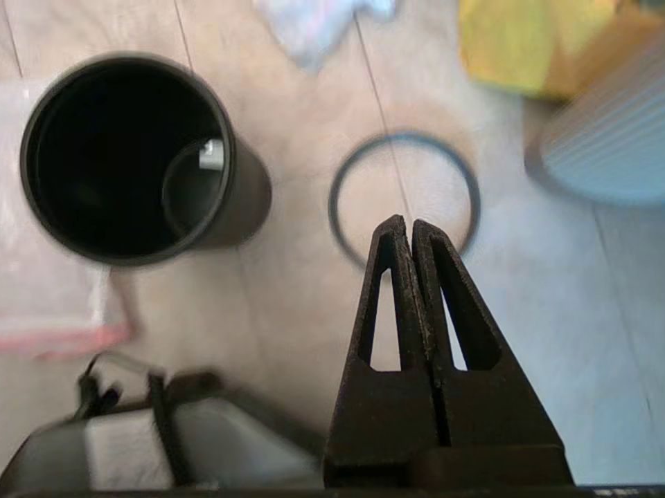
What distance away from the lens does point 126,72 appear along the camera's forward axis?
22.22 inches

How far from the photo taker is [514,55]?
64.0cm

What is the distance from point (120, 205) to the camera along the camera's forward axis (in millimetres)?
691

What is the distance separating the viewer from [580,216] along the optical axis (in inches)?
28.80

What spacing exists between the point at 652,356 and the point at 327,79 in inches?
28.63

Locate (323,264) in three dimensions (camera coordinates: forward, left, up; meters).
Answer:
(0.772, 0.013, -0.027)

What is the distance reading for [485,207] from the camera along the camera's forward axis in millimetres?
744

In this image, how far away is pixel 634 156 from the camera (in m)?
0.462

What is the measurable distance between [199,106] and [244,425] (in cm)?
41.9

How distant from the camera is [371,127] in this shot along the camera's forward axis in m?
0.771

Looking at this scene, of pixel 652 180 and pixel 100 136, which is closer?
pixel 652 180

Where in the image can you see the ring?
(404, 198)

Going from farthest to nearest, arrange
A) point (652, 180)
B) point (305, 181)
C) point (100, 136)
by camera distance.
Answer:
1. point (305, 181)
2. point (100, 136)
3. point (652, 180)

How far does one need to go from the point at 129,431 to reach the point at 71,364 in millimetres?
365

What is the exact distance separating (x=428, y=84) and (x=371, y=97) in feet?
0.329

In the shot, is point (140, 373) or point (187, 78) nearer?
point (187, 78)

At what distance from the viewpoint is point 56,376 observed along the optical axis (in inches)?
32.66

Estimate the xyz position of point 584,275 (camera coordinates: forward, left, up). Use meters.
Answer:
(0.721, -0.427, -0.046)
